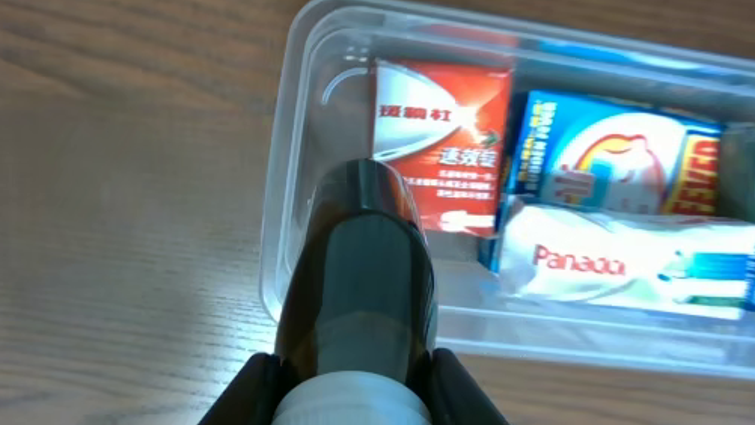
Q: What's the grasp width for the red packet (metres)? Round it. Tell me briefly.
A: About 0.07 m, judging by the image.
